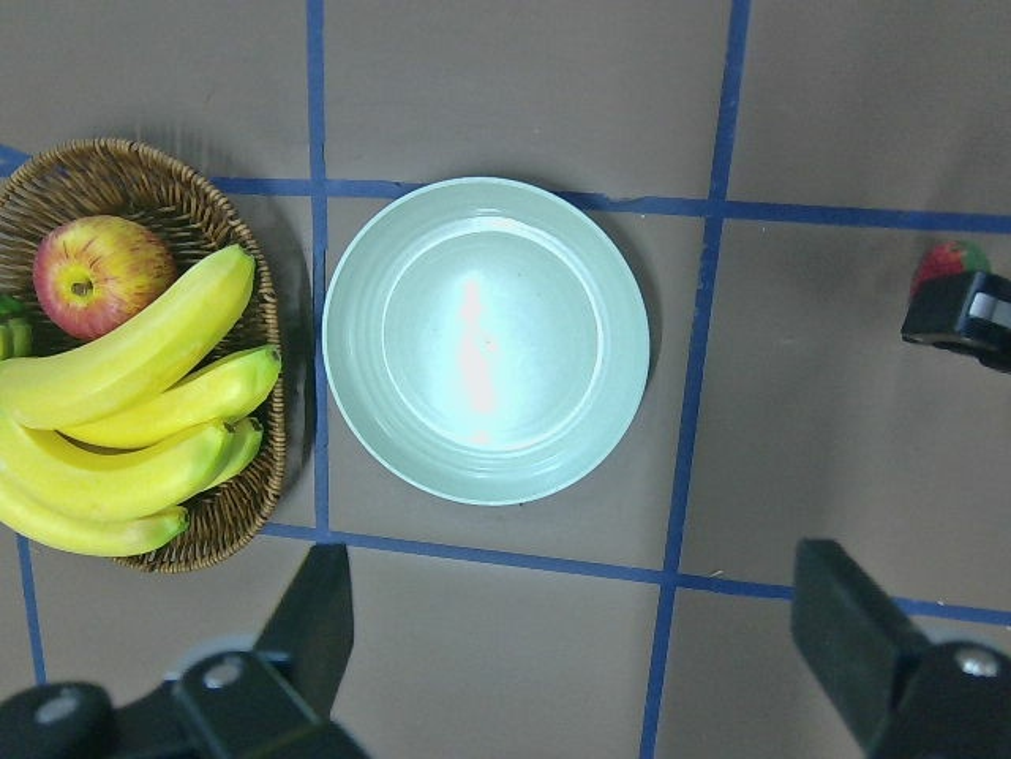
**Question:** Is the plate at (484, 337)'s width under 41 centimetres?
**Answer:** yes

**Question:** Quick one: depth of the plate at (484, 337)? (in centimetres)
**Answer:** 45.2

